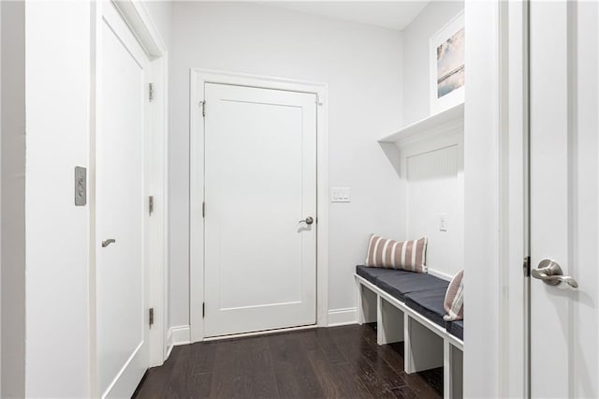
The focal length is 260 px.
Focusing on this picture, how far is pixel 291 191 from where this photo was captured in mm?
2316

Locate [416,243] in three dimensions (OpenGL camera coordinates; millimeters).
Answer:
(991, -378, -2246)

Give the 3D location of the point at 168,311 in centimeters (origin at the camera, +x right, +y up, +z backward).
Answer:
(-99, -85, -201)

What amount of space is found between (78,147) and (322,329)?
2159 millimetres

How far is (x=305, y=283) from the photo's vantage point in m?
2.35

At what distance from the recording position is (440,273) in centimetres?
210

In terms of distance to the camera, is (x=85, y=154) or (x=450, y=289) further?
(x=450, y=289)

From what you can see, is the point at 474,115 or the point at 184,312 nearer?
the point at 474,115

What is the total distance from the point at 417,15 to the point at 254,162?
1992mm

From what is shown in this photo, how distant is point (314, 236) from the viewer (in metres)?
2.37

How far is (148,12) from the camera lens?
1.50 metres

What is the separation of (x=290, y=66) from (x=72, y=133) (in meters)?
1.88

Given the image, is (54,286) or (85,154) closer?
(54,286)

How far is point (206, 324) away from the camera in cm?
212

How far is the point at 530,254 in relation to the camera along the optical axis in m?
0.83

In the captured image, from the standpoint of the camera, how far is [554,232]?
77cm

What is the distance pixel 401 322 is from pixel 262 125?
199 centimetres

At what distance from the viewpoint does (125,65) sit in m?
1.43

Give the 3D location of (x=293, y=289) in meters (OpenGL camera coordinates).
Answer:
(-0.05, -0.80, -2.32)

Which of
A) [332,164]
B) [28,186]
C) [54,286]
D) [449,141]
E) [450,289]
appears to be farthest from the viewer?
[332,164]

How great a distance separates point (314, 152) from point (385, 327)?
5.10 ft

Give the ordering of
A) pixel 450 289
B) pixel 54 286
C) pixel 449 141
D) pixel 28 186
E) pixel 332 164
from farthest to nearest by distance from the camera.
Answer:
pixel 332 164 → pixel 449 141 → pixel 450 289 → pixel 54 286 → pixel 28 186

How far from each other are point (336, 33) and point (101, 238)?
245cm
